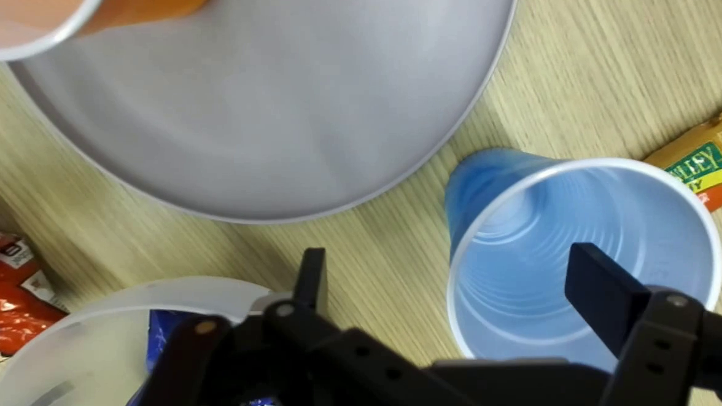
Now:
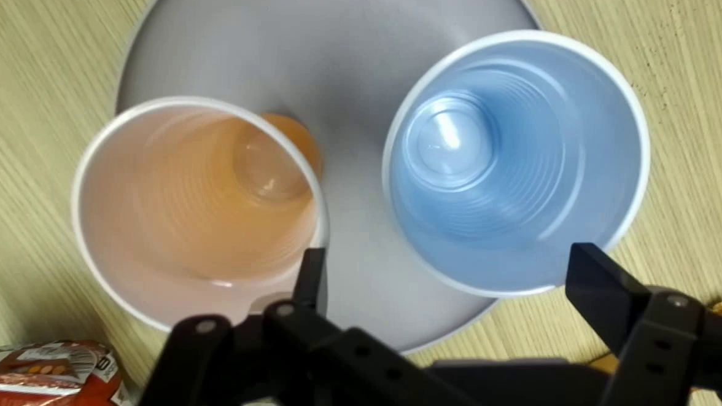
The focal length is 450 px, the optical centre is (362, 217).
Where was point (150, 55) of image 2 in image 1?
out of view
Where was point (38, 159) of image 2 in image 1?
out of view
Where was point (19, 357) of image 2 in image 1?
out of view
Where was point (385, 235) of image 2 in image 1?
[322, 60]
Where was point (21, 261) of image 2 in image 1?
out of view
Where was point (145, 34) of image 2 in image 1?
out of view
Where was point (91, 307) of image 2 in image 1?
out of view
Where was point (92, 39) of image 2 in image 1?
out of view
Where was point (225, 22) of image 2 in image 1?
out of view
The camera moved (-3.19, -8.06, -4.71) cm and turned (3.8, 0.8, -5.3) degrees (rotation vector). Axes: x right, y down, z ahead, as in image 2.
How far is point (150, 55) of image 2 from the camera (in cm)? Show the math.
In image 1: out of view, so can't triangulate
Depth by eye ≈ 26.2 cm
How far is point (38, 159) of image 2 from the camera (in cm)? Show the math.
In image 1: out of view, so can't triangulate
Depth by eye ≈ 28.2 cm
